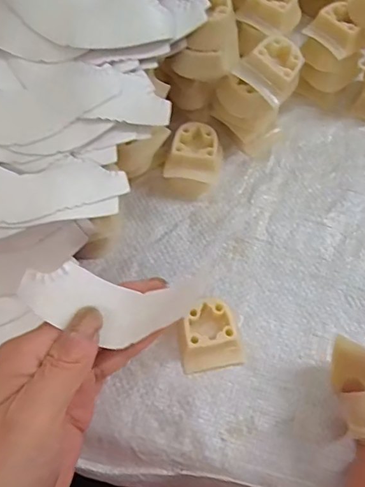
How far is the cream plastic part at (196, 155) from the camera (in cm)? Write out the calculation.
Edge pixels: (192, 121), (192, 199)
Real size ≈ 5.6 cm
Size in the image = 199 - 121 = 78 px
Focal length ≈ 450 px
Distance from the camera = focal length · real size / size in the image = 450 · 5.6 / 78 = 32.3 cm
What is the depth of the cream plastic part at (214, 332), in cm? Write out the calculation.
Edge pixels: (205, 299), (219, 368)
Real size ≈ 4.4 cm
Size in the image = √((219 - 205)² + (368 - 299)²) = 70 px
Distance from the camera = focal length · real size / size in the image = 450 · 4.4 / 70 = 28.3 cm
